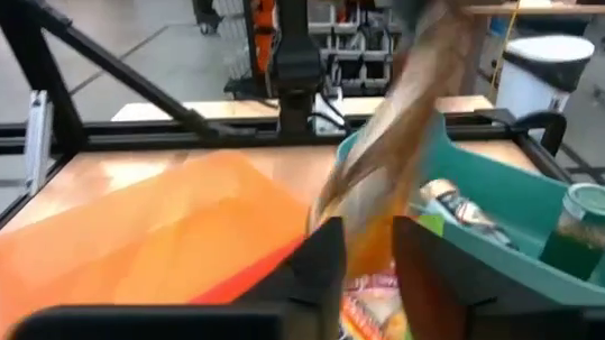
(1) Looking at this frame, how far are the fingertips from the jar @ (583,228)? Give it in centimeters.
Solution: 28.5
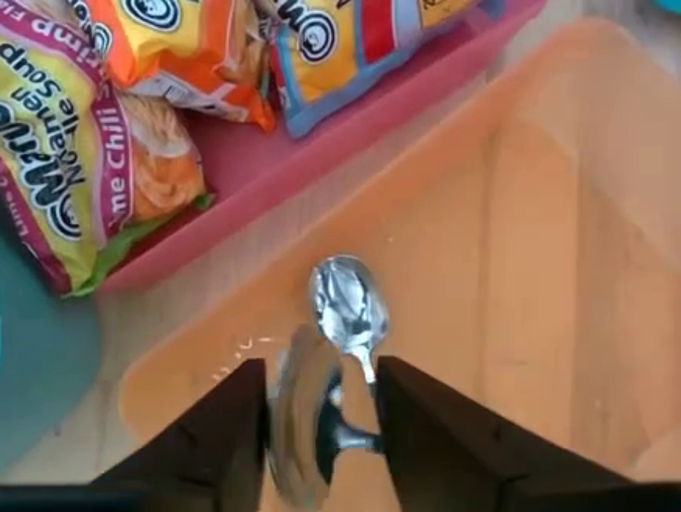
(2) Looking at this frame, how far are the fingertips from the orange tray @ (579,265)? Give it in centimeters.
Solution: 19.6
